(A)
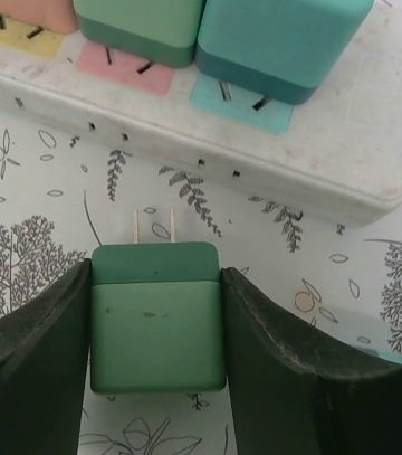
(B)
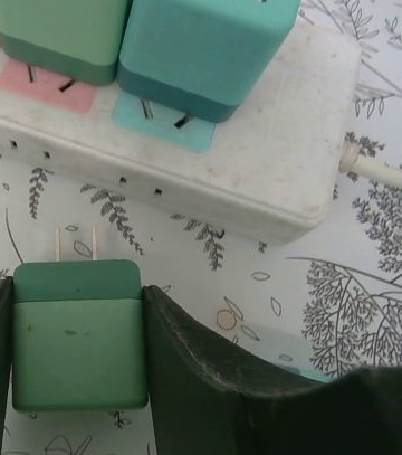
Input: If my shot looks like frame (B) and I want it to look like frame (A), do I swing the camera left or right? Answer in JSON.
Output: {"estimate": "left"}
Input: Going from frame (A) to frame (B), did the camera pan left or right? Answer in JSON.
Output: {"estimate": "right"}
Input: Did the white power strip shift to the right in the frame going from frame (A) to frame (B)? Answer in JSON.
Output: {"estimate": "no"}
